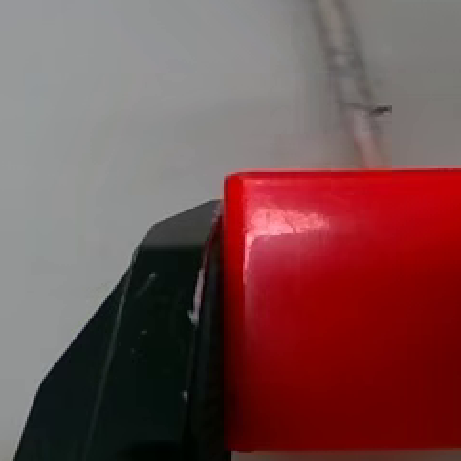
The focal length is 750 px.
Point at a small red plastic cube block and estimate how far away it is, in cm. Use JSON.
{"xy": [356, 270], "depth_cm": 7.9}
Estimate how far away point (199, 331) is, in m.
0.07
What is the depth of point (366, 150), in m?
0.11
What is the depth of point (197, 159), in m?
0.11
